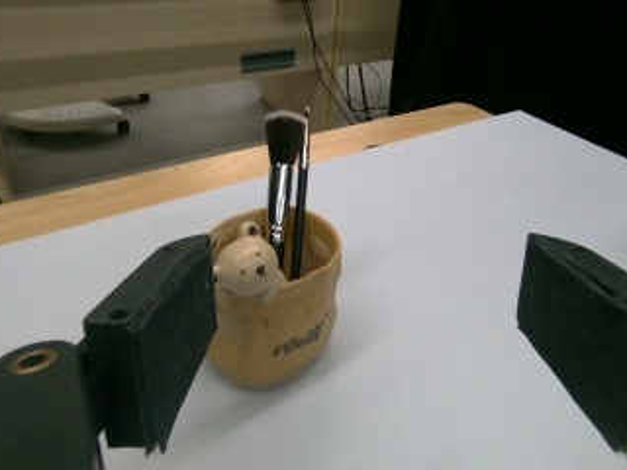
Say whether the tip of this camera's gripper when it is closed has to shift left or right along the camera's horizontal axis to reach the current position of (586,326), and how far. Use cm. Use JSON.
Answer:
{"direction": "right", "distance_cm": 3.7}

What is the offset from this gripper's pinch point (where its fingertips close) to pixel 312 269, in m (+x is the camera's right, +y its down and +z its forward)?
(-0.013, 0.014, 0.151)

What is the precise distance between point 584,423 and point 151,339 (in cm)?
26.7

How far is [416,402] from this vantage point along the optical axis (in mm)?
247

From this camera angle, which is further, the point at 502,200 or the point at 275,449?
the point at 502,200

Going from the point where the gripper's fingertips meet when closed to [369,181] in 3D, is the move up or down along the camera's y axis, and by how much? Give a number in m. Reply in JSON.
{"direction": "up", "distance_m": 0.063}

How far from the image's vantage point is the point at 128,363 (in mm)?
65

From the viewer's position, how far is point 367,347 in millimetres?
276

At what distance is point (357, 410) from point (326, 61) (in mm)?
1583

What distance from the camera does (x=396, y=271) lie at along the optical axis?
1.097ft

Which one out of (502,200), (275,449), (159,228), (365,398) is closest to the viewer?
(275,449)

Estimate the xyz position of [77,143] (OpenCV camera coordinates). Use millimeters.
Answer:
(-942, -364, 1713)

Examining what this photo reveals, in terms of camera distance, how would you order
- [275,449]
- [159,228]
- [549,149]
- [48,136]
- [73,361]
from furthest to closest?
[48,136] → [549,149] → [159,228] → [275,449] → [73,361]

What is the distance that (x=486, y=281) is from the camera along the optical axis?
0.331m

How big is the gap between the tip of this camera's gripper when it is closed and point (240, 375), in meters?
0.150

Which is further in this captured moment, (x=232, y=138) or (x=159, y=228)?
(x=232, y=138)

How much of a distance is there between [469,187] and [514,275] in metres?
0.135

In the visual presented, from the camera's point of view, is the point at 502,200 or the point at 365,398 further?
the point at 502,200

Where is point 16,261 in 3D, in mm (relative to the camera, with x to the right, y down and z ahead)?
(-220, 20, 318)

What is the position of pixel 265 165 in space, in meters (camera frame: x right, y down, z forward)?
(-0.054, -0.080, 0.488)

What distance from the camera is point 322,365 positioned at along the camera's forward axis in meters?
0.263

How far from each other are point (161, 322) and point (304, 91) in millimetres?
1854

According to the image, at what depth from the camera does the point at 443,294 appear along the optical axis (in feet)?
1.039

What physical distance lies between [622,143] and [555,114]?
0.214 meters

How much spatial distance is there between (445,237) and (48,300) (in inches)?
12.21

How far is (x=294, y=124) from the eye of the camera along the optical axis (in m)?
0.248

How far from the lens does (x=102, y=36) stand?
1203 mm
